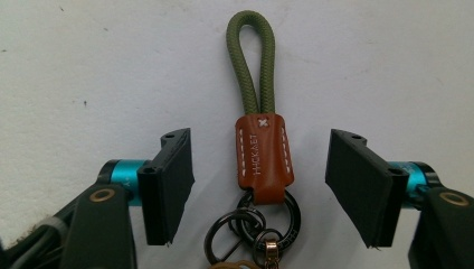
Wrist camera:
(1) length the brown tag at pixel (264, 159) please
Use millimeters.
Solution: ~38 mm
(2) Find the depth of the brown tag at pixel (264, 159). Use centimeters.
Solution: ~10 cm
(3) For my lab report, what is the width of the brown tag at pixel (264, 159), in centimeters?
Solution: ~2 cm
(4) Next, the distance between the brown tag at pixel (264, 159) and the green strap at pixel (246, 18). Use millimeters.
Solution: ~84 mm
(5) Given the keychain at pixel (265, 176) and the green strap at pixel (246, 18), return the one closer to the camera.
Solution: the keychain
